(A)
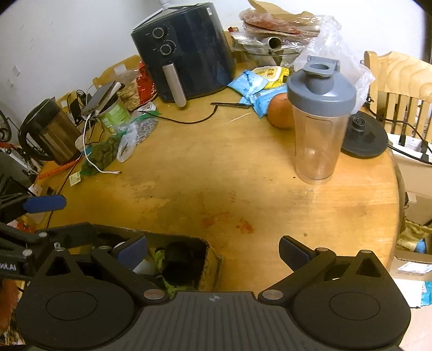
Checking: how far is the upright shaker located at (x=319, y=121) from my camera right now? Looks like 20.7 centimeters.
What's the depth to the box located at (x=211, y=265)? Approximately 23.6 centimeters.
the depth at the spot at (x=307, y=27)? About 34.5 centimeters.
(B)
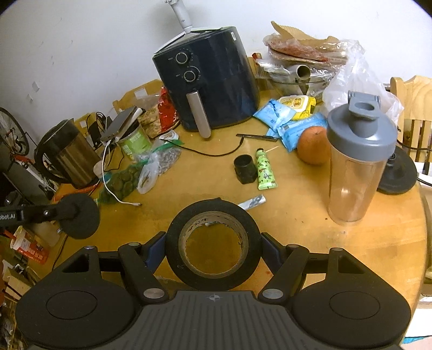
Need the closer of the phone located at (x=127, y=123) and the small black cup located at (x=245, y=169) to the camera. The small black cup is closer.
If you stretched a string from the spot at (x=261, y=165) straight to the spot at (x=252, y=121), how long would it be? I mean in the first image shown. Somewhere around 13.7 centimeters.
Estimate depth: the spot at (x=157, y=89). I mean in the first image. It's roughly 58.6 centimeters from the lens.
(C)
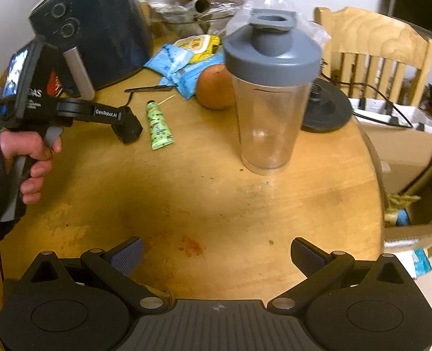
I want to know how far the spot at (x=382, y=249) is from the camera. 22.1 centimeters or so.
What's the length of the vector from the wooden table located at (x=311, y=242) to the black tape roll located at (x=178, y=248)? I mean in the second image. Just about 23.6 centimeters.
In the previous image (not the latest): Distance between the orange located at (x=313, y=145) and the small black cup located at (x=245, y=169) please About 14.2 centimeters, straight-line.
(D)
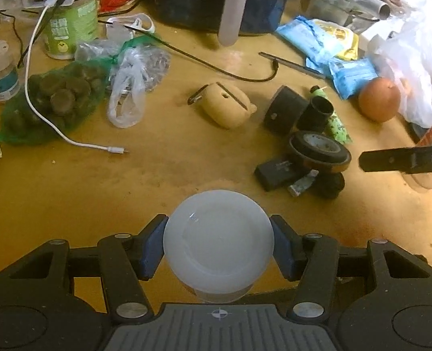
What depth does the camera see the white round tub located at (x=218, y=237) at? 12.9 centimeters from the camera.
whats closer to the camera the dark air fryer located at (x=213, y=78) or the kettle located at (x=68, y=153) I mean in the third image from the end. The dark air fryer is nearer.
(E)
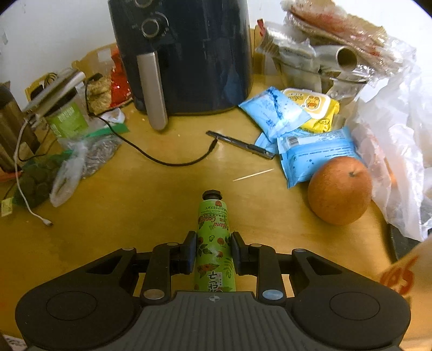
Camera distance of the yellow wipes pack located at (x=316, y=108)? Roughly 28.8 centimeters.
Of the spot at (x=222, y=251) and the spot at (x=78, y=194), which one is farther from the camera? It would be the spot at (x=78, y=194).
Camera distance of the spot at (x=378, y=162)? Estimated at 20.2 centimeters.
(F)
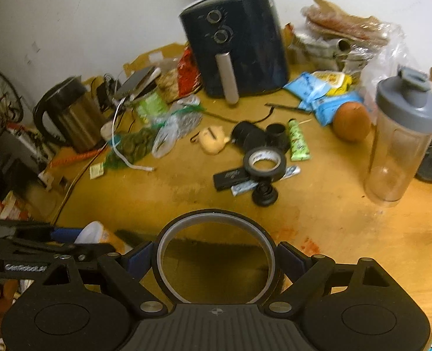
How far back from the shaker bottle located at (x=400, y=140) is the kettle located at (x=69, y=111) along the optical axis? 36.8 centimeters behind.
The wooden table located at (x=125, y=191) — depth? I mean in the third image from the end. It's 31.4 centimeters away.
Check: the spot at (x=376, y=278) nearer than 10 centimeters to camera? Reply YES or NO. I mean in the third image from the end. YES.
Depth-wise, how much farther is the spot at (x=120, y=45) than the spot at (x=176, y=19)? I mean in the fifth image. Something like 5.9 centimeters.
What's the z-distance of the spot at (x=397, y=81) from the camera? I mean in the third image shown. It's roughly 44.5 centimeters from the lens.
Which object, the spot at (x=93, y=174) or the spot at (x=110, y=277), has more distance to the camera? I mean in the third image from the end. I'd go with the spot at (x=93, y=174).
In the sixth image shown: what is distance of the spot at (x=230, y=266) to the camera Looks like 27.7 centimeters.
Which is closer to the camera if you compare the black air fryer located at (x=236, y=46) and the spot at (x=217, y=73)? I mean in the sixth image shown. Pretty sure it's the black air fryer located at (x=236, y=46).
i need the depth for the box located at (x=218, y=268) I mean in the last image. Depth: 27.9 centimeters.
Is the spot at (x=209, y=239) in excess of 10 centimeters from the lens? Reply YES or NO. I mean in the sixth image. YES.
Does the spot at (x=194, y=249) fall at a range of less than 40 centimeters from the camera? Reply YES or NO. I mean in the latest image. YES.
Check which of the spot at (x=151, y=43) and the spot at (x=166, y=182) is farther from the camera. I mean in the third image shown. The spot at (x=151, y=43) is farther.
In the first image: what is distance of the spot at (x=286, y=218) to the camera 29.8 centimeters.
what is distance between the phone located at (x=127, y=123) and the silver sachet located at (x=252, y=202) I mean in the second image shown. roughly 43.3 centimeters
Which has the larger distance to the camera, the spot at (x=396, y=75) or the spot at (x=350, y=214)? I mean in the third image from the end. The spot at (x=396, y=75) is the more distant one.
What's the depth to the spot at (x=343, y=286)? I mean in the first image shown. About 5.2 centimeters.
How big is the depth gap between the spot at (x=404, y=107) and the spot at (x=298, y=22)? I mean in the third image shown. The spot at (x=404, y=107) sits 10.9 centimeters further back.
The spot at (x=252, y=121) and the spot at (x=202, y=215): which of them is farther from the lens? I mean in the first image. The spot at (x=252, y=121) is farther.
